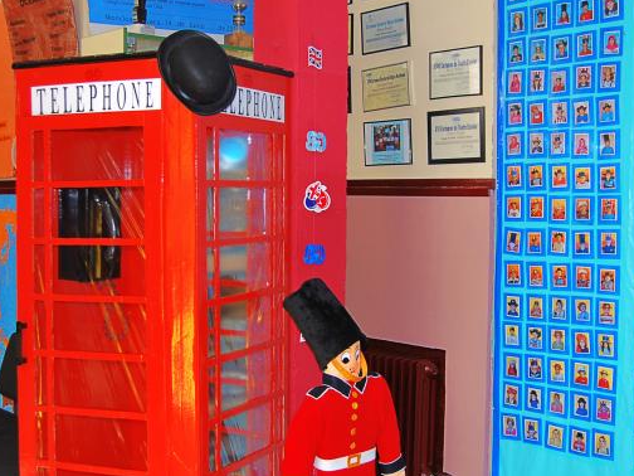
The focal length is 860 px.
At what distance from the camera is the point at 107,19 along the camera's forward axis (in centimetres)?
422

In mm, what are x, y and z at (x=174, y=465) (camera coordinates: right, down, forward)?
(-487, 774, 2896)

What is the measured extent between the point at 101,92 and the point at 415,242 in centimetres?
177

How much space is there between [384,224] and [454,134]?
582mm

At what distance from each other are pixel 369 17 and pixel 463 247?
1257 millimetres

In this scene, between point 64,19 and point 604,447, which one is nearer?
point 604,447

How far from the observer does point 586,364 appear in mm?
3578

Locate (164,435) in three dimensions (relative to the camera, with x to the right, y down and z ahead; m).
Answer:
(-0.52, 0.67, 2.90)

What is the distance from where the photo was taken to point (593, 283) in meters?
3.55

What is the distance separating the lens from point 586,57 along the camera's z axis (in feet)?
11.6

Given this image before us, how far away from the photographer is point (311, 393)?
8.71ft

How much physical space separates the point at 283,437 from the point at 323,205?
2.93 feet

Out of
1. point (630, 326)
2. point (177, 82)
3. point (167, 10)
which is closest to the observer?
point (177, 82)

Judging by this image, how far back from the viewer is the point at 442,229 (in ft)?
13.1

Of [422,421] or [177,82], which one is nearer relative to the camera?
[177,82]

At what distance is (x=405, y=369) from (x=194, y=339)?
1520 millimetres

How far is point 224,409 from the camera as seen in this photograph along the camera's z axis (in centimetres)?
301

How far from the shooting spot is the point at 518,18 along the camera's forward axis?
372cm

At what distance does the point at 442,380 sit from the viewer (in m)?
4.00

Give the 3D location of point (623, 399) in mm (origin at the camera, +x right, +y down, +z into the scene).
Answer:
(1214, 643, 3462)

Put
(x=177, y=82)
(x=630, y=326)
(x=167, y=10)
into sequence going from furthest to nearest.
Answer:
(x=167, y=10), (x=630, y=326), (x=177, y=82)

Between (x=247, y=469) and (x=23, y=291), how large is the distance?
1.04 m

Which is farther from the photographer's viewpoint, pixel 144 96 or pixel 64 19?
pixel 64 19
